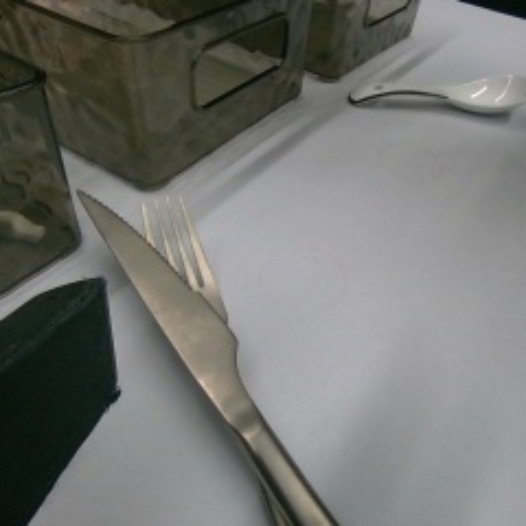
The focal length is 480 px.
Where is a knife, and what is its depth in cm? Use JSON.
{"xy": [200, 336], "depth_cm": 16.9}
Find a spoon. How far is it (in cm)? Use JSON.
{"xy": [487, 95], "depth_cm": 34.3}
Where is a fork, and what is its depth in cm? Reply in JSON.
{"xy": [178, 244], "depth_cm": 21.9}
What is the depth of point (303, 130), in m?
0.299
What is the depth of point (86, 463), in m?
0.150
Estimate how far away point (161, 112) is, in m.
0.219
